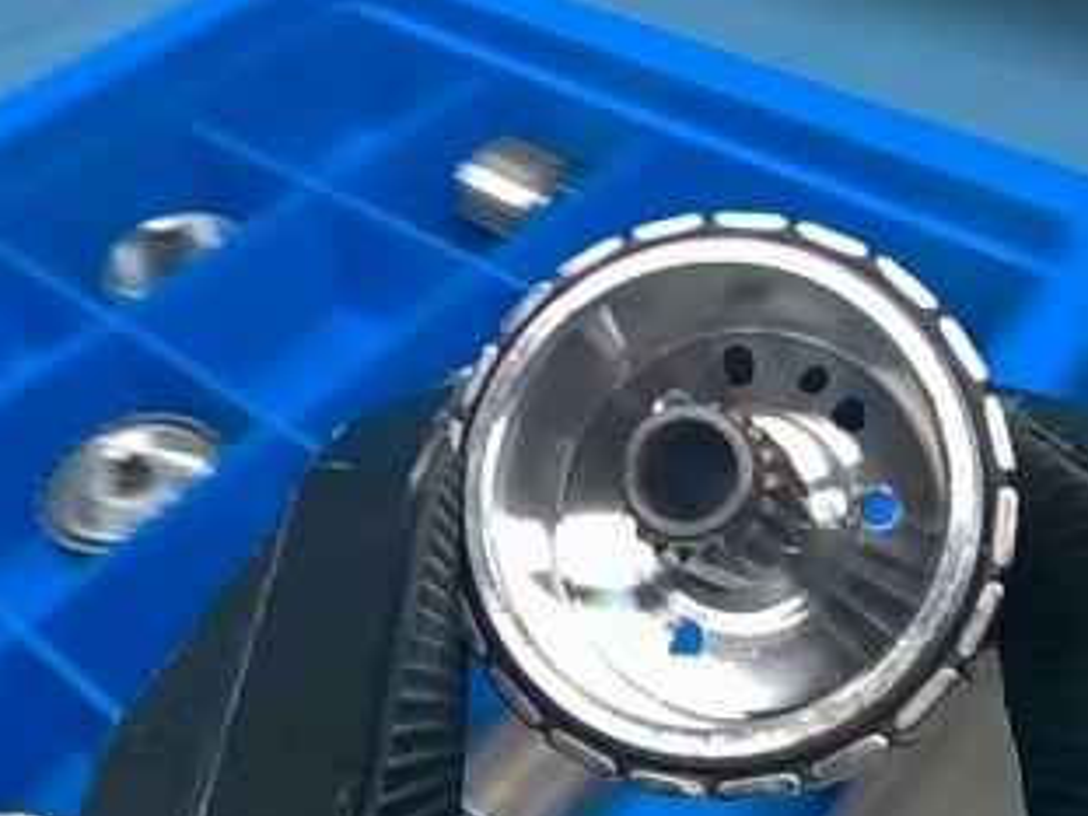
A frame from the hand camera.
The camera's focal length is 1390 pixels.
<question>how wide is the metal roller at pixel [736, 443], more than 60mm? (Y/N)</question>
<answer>N.</answer>
